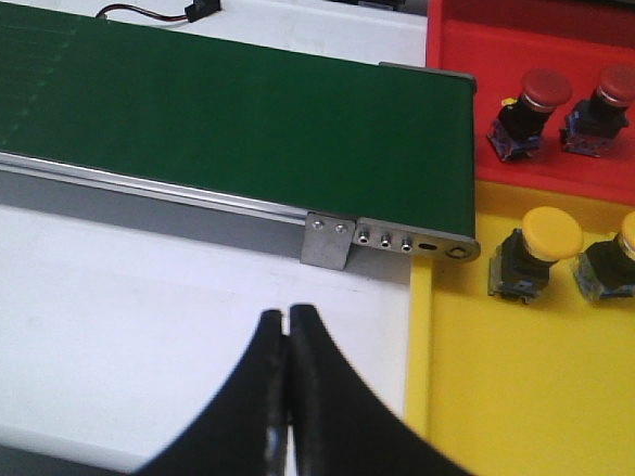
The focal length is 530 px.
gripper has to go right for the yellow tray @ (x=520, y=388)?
Yes
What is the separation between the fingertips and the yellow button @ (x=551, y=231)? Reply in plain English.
The yellow button @ (x=551, y=231) lies roughly 27.5 centimeters from the fingertips.
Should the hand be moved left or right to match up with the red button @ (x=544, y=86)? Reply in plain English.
To center on the red button @ (x=544, y=86), the arm must translate right.
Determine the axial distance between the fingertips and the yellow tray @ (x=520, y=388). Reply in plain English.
For the fingertips to be even with the yellow tray @ (x=520, y=388), the arm must advance 19.4 centimeters.
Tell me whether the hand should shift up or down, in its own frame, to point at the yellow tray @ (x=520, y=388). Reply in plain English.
In the gripper frame, pointing straight at the yellow tray @ (x=520, y=388) requires the gripper to move down.
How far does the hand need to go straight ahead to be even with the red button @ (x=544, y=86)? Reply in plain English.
The approach depth from the fingertips to the red button @ (x=544, y=86) is about 31.9 centimeters.
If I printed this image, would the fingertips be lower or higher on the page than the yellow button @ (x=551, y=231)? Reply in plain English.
The fingertips are lower in the image.
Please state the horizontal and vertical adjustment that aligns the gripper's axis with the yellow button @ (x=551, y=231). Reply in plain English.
In the end effector's frame, pointing the fingers straight at the yellow button @ (x=551, y=231) calls for a shift of 16.3 centimeters right and 6.4 centimeters down.
